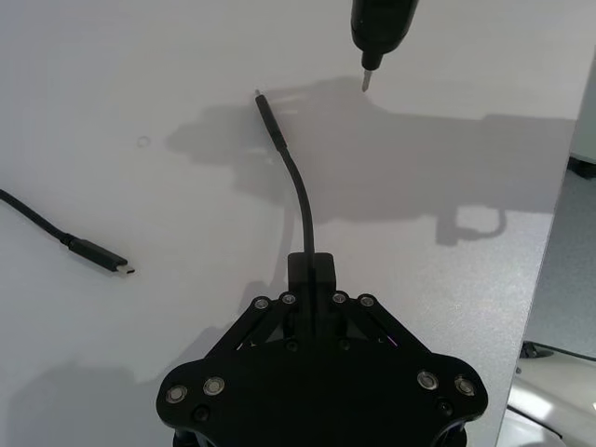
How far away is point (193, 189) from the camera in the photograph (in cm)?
20.7

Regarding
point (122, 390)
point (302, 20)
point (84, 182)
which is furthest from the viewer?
point (302, 20)

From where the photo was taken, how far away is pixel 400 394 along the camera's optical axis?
0.097 meters

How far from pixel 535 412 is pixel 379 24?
0.694m

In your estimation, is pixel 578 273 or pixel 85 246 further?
pixel 578 273

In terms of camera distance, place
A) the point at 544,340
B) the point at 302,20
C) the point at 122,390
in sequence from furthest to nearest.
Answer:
the point at 544,340 > the point at 302,20 > the point at 122,390

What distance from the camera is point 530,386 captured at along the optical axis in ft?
2.097

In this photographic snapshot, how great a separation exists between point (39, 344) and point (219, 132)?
145mm

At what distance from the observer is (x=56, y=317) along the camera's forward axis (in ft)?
0.596

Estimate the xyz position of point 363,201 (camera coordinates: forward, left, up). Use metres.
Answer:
(0.205, -0.037, 0.013)

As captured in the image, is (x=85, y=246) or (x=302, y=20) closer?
(x=85, y=246)

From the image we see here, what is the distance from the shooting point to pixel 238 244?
7.75 inches

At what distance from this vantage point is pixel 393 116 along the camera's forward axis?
8.87 inches

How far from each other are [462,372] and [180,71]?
23.0 centimetres

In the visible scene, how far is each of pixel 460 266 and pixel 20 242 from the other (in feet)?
0.777

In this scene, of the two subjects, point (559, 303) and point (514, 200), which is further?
point (559, 303)

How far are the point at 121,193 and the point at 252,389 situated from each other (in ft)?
0.494

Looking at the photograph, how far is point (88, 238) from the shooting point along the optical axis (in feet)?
0.640

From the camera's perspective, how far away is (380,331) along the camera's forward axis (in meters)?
0.136

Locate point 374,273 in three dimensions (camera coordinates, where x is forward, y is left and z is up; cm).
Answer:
(19.1, -4.0, -2.5)

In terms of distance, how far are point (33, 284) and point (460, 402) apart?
20.2 cm

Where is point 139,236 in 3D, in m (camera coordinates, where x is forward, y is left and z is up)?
(0.197, 0.085, -0.006)

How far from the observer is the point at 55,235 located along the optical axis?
0.193 metres
